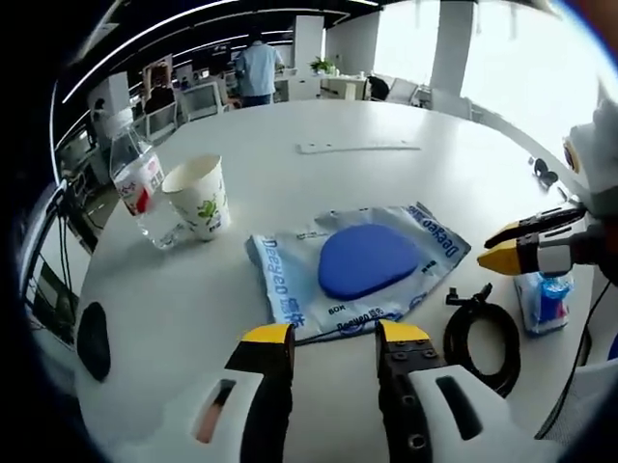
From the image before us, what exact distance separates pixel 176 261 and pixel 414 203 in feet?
1.066

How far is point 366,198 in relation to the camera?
0.905 ft

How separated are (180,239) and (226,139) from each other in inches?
13.72

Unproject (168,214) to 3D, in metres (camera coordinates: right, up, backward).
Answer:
(-0.245, 0.035, -0.242)

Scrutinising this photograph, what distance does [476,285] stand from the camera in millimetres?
184

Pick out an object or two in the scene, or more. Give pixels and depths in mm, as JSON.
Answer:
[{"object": "counter", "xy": [290, 121], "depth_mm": 521}]

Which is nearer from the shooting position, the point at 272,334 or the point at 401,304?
the point at 272,334

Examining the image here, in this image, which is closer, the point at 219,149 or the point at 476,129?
the point at 219,149

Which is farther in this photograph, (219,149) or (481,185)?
(219,149)

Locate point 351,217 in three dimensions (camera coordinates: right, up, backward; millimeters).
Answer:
(26, 22, -228)

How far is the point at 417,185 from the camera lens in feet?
1.014

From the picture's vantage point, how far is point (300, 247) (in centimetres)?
20.0

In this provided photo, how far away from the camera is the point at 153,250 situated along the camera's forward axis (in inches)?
7.74

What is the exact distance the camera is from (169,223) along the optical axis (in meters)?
0.230

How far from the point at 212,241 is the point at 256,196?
3.63 inches

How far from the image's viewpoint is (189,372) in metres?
0.114

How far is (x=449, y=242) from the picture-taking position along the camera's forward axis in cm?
20.2

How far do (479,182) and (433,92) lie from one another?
120.1 centimetres
